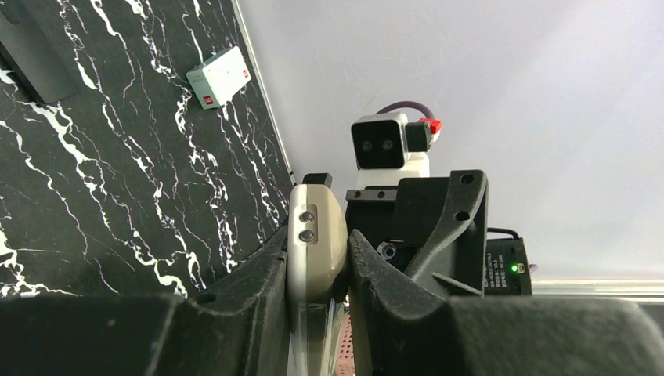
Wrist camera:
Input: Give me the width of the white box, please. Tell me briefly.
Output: Just about 6.1 cm.
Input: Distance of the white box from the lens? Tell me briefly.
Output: Somewhere near 48.5 cm.
